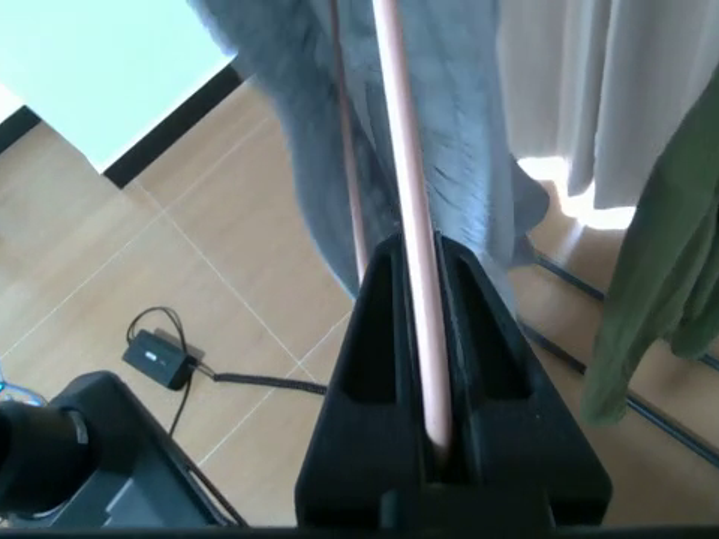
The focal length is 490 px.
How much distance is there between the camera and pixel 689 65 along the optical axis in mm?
659

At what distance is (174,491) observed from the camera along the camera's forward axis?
1.325 feet

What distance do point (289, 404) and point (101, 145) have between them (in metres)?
1.294

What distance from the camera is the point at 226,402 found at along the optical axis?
1.269 meters

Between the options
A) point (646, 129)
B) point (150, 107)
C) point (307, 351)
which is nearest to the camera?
point (646, 129)

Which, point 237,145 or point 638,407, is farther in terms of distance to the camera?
point 237,145

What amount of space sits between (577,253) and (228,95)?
4.662 ft

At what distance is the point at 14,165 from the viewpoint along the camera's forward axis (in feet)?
7.312

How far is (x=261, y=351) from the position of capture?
4.291 feet

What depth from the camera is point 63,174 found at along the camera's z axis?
80.70 inches

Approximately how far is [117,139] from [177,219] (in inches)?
18.75

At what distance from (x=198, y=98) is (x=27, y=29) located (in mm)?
544

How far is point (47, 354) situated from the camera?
1.623m

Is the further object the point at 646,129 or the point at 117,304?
the point at 117,304

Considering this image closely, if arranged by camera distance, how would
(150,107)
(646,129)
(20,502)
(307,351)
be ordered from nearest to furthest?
1. (20,502)
2. (646,129)
3. (307,351)
4. (150,107)

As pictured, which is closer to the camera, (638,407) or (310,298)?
(638,407)

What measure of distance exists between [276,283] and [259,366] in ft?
0.777

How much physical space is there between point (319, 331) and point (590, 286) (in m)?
0.656

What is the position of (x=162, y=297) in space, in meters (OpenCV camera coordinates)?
(-0.607, 0.086, 1.536)

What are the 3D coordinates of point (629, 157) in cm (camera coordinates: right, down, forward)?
(48.9, -20.2, 85.6)

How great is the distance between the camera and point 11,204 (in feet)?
6.866

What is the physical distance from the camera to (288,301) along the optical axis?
53.03 inches

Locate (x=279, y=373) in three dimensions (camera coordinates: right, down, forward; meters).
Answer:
(-0.203, 0.265, 1.255)
